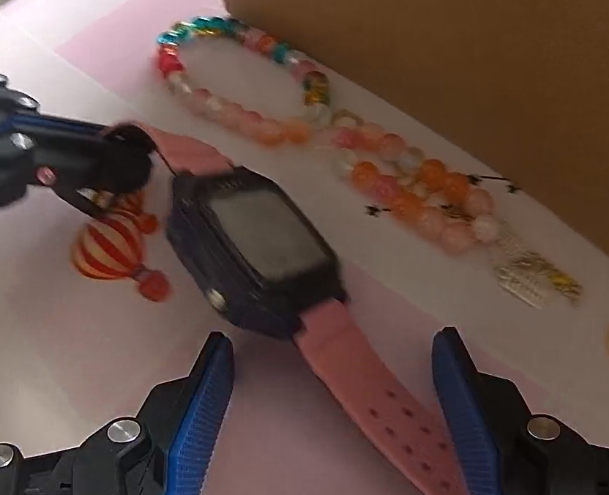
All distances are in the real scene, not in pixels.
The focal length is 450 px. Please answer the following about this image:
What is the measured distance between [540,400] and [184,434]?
0.098 m

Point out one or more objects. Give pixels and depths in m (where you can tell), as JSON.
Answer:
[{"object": "cardboard box", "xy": [546, 46], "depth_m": 0.101}, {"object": "little metal charm", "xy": [535, 277], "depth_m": 0.131}, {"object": "multicoloured bead necklace", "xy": [253, 119]}, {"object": "orange bead bracelet", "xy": [421, 192]}]

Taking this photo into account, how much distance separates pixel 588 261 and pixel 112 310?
0.160 metres

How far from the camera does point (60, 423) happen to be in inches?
4.68

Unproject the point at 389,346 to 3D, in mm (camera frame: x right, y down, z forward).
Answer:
(24, 29, 125)

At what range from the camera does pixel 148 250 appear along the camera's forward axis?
0.478 ft

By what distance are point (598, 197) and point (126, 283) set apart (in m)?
0.157

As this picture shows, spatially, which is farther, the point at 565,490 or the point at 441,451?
the point at 441,451

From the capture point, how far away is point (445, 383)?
102mm

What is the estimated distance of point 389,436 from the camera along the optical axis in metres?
0.104

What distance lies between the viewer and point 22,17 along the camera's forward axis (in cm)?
24.7

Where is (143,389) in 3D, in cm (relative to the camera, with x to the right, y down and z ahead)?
(-4.8, 4.2, 12.4)

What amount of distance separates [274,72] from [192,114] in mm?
40

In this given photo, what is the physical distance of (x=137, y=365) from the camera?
0.127 m

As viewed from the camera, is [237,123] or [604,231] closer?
[604,231]

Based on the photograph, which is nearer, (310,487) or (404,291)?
(310,487)

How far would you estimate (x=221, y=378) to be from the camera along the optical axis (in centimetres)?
10.7

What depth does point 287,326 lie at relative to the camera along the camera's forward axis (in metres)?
0.102
